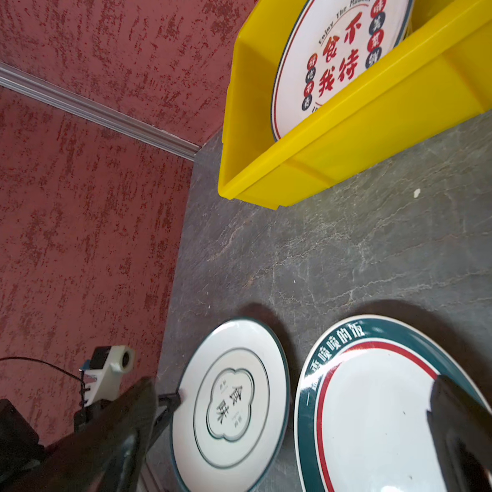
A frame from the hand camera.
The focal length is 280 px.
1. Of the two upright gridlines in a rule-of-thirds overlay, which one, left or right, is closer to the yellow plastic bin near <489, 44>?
right
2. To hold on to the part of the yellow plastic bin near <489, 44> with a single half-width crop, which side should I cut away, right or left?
left
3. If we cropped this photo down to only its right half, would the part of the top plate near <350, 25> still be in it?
yes
